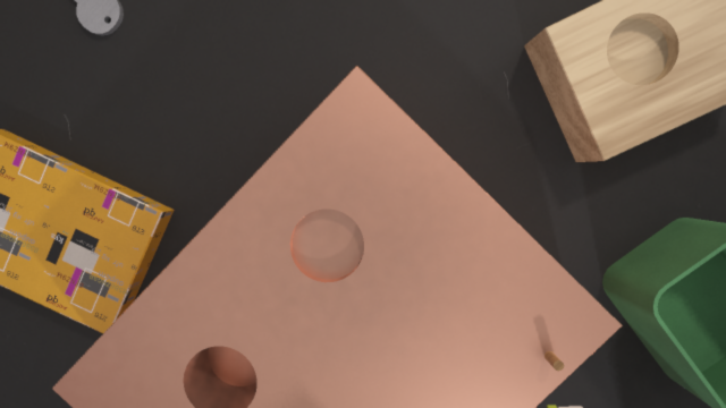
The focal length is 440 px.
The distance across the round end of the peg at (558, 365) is 0.005 m.
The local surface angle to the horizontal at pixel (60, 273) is 0°.
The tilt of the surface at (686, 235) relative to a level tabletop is 90°.
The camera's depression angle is 86°.
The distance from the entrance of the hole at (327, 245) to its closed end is 0.006 m.
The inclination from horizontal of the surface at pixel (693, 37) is 0°.
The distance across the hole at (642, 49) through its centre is 0.034 m.
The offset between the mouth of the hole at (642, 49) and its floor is 0.008 m.
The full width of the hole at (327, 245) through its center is 0.033 m.
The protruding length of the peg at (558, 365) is 0.010 m.
